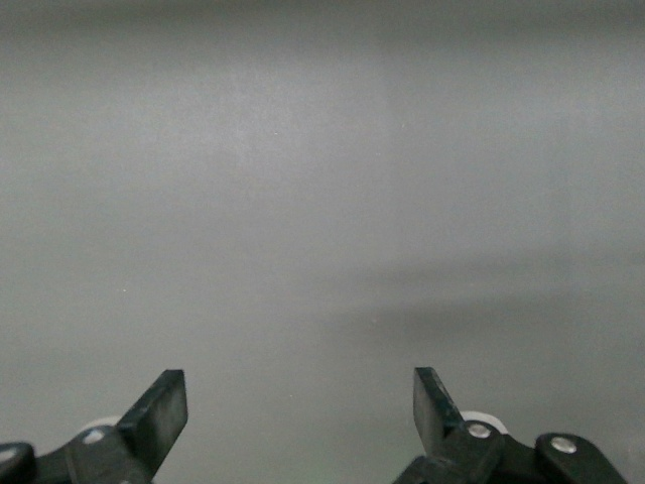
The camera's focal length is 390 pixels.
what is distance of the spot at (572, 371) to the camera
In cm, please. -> 61.3
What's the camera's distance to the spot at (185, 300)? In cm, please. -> 60.6
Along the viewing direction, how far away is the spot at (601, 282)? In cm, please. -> 58.9
